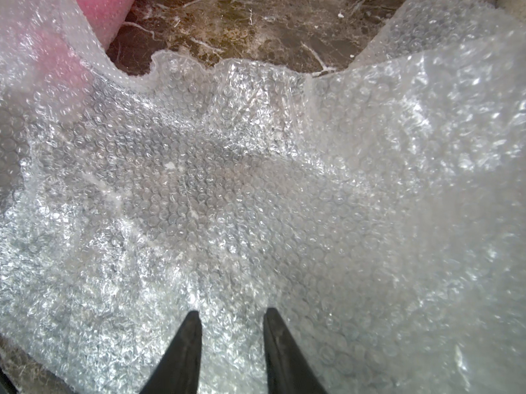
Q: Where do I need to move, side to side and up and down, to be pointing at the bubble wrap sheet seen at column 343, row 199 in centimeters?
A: 9 centimeters to the right and 1 centimeter up.
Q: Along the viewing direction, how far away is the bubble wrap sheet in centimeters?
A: About 17 centimeters.
